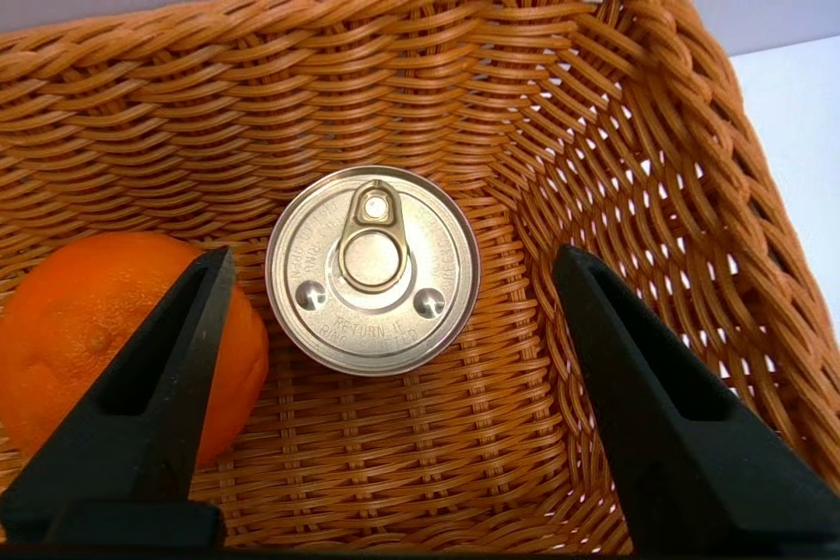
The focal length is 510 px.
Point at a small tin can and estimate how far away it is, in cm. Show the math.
Position in the image: (372, 269)
Opposite edges: (298, 345), (447, 195)
Size in the image = √((447 − 298)² + (345 − 195)²) = 211 px
Physical size ≈ 7.6 cm
Distance from the camera = focal length × physical size / size in the image = 510 × 7.6 / 211 = 18.4 cm
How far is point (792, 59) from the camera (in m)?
0.250
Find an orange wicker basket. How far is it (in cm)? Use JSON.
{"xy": [159, 119], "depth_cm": 16.2}
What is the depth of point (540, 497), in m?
0.187
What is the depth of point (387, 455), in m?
0.192
